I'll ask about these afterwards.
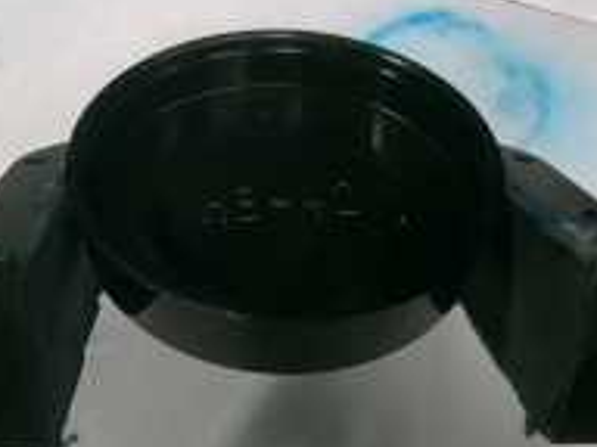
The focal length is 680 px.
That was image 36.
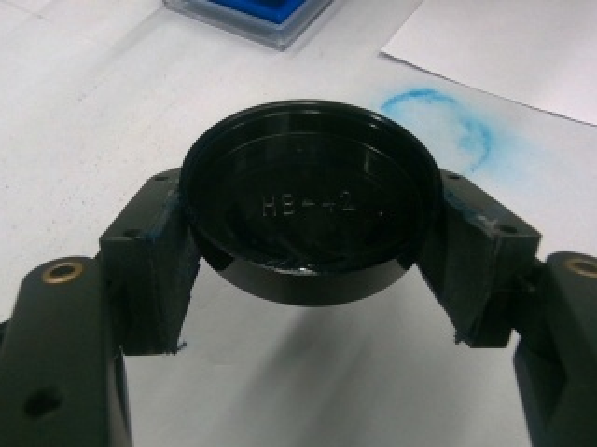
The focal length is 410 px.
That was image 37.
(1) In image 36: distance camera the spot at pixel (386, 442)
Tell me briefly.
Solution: About 5 inches from the camera.
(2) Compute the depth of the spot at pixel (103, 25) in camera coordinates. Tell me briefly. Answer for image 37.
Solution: Depth: 9 inches.
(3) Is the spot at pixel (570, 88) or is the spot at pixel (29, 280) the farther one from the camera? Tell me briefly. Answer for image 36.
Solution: Probably the spot at pixel (570, 88).
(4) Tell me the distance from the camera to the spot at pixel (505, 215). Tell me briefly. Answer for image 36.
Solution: 4 inches from the camera.
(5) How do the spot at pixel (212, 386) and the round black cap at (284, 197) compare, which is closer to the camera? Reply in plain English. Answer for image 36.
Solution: The round black cap at (284, 197), by the look of it.
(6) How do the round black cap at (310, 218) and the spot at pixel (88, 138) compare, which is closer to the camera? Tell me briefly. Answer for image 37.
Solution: Closer: the round black cap at (310, 218)
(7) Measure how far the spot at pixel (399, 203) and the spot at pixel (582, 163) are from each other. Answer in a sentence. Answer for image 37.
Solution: That's roughly 4 inches.
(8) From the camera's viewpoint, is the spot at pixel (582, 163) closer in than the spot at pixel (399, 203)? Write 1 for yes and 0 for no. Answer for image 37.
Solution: 0
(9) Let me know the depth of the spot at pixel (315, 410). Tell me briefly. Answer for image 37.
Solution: 5 inches.
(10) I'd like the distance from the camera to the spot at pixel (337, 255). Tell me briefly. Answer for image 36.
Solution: 4 inches from the camera.
